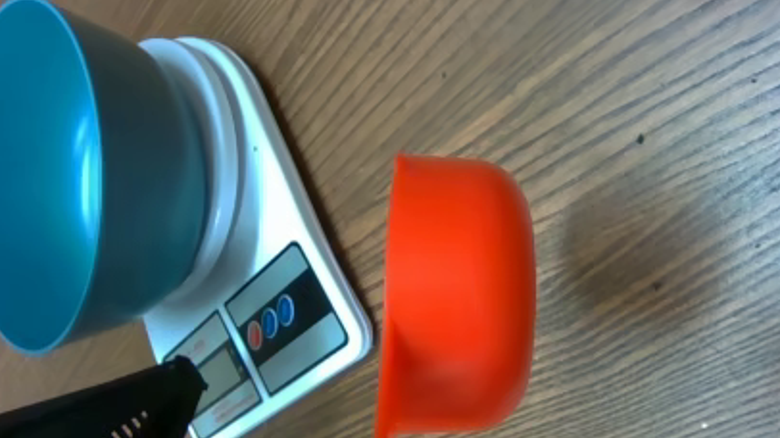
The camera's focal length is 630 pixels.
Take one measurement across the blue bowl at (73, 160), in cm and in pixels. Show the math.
True size ≈ 13.4 cm
Opposite edges: (82, 20), (82, 335)
Size in the image = 335 - 20 = 315 px
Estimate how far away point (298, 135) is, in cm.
32.4
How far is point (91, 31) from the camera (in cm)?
26.4
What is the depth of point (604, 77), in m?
0.225
